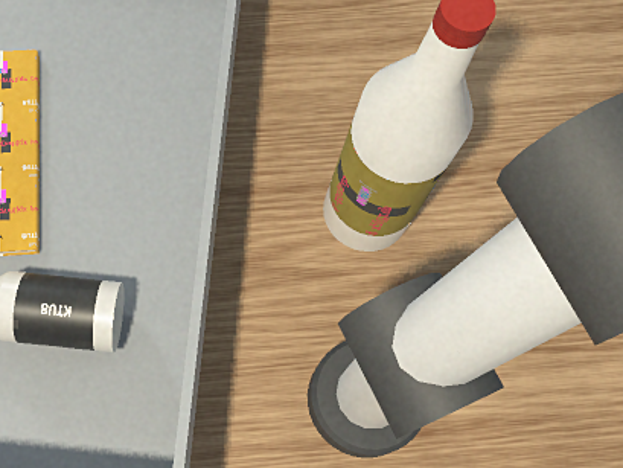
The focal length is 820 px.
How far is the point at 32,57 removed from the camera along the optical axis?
0.734 metres

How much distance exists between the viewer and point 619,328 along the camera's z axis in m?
0.313

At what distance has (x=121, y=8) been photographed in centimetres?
77.5

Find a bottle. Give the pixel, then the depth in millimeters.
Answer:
[44,310], 613 millimeters

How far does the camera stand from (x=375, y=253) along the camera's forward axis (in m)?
0.725

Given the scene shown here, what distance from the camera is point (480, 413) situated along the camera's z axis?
2.260 ft

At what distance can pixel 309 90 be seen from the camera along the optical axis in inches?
30.40
